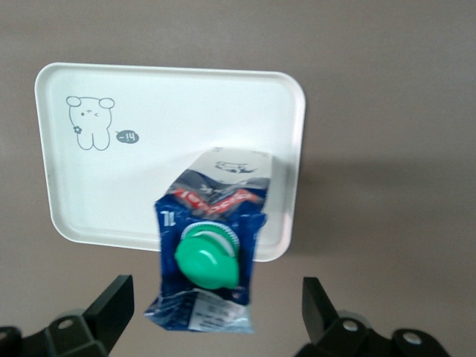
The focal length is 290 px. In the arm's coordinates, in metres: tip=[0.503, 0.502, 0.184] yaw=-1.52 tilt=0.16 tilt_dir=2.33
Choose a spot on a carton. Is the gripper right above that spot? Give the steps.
Carton: pixel (212, 224)
Where the gripper would land: (221, 284)
Gap right in the picture ≈ -0.006 m
Gap up in the picture ≈ 0.032 m
Picture right, in the arm's axes = (cos(yaw), sin(yaw)) = (cos(-1.52), sin(-1.52)) = (0.051, -0.999)
Picture up, in the arm's axes = (-sin(yaw), cos(yaw)) = (0.999, 0.051)
Move = gap right × picture right + gap up × picture up = -0.006 × (0.051, -0.999) + 0.032 × (0.999, 0.051) = (0.032, 0.008) m
Goal = tip + move = (0.503, 0.502) + (0.032, 0.008) = (0.535, 0.510) m
Distance to move = √(0.032² + 0.008²) = 0.033 m
Lined up (within 0.02 m)? 0.033 ≥ 0.02, so no
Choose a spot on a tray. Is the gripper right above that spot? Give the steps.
Tray: pixel (172, 134)
Where the gripper would land: (221, 284)
Gap right in the picture ≈ -0.087 m
Gap up in the picture ≈ 0.074 m
Picture right, in the arm's axes = (cos(yaw), sin(yaw)) = (cos(-1.52), sin(-1.52)) = (0.051, -0.999)
Picture up, in the arm's axes = (-sin(yaw), cos(yaw)) = (0.999, 0.051)
Move = gap right × picture right + gap up × picture up = -0.087 × (0.051, -0.999) + 0.074 × (0.999, 0.051) = (0.069, 0.091) m
Goal = tip + move = (0.503, 0.502) + (0.069, 0.091) = (0.572, 0.593) m
Distance to move = √(0.069² + 0.091²) = 0.114 m
Lined up (within 0.02 m)? 0.114 ≥ 0.02, so no
